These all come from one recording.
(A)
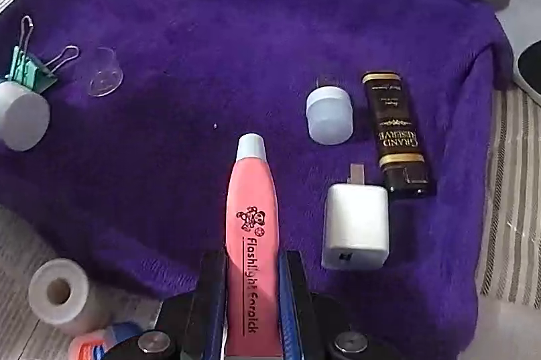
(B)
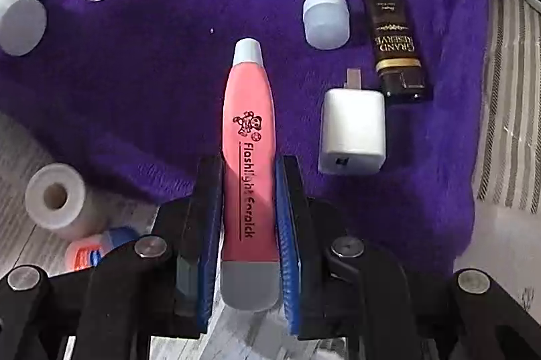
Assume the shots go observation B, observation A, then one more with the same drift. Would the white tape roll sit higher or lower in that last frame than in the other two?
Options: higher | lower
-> lower
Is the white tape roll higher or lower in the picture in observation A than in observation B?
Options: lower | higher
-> lower
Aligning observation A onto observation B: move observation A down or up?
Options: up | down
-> up
